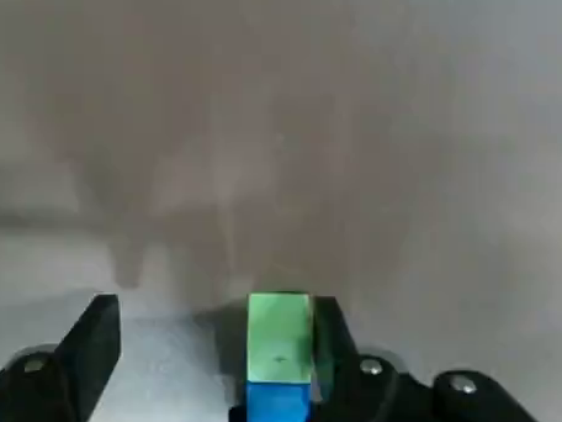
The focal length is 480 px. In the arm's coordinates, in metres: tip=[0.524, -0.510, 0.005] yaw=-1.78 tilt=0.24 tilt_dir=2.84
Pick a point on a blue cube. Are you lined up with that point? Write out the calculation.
Blue cube: pixel (277, 411)
Spot straight below the gripper: (219, 310)
Error right in the image ~ 0.019 m
Error up in the image ~ -0.023 m
Image right, in the arm's axes = (cos(yaw), sin(yaw)) = (cos(-1.78), sin(-1.78)) = (-0.208, -0.978)
Image up, in the arm's axes = (-sin(yaw), cos(yaw)) = (0.978, -0.208)
Move = error right * image right + error up * image up = 0.019 * (-0.208, -0.978) + (-0.023) * (0.978, -0.208) = (-0.026, -0.014) m
Target = tip + move = (0.524, -0.510) + (-0.026, -0.014) = (0.498, -0.524) m
Length of the move = sqrt((-0.026)**2 + (-0.014)**2) = 0.030 m
Lined up (within 0.02 m)? 0.030 >= 0.02, so no
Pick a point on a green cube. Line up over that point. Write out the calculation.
Green cube: pixel (280, 336)
Spot straight below the gripper: (219, 310)
Error right in the image ~ 0.019 m
Error up in the image ~ -0.003 m
Image right, in the arm's axes = (cos(yaw), sin(yaw)) = (cos(-1.78), sin(-1.78)) = (-0.208, -0.978)
Image up, in the arm's axes = (-sin(yaw), cos(yaw)) = (0.978, -0.208)
Move = error right * image right + error up * image up = 0.019 * (-0.208, -0.978) + (-0.003) * (0.978, -0.208) = (-0.007, -0.018) m
Target = tip + move = (0.524, -0.510) + (-0.007, -0.018) = (0.517, -0.528) m
Length of the move = sqrt((-0.007)**2 + (-0.018)**2) = 0.019 m
Already lined up (within 0.02 m)? 0.019 < 0.02, so yes
